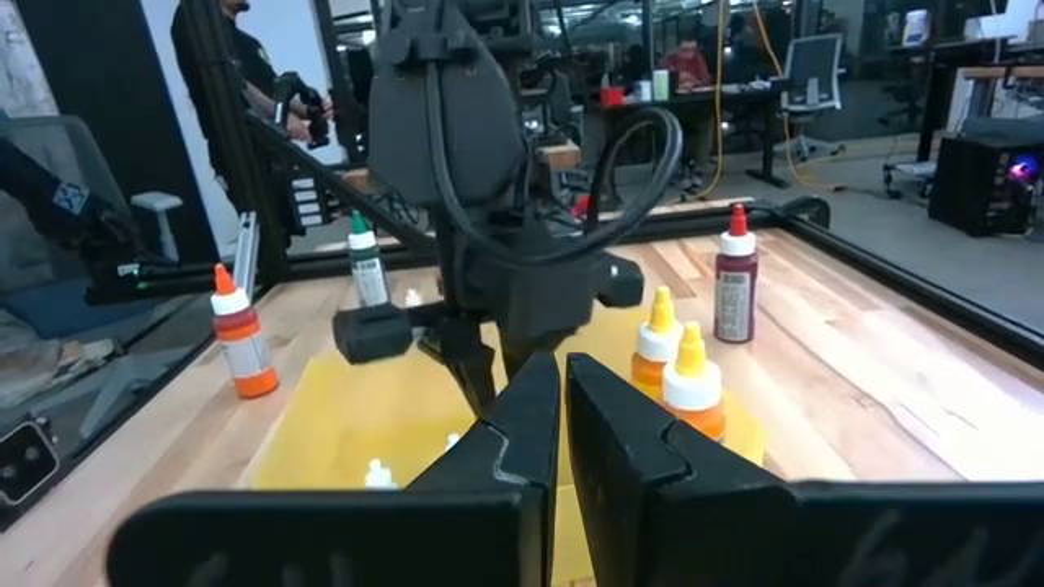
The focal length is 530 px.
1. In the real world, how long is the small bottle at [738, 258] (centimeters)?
11.7
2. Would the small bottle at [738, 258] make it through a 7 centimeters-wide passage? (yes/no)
Yes
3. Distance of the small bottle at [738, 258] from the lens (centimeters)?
44.2
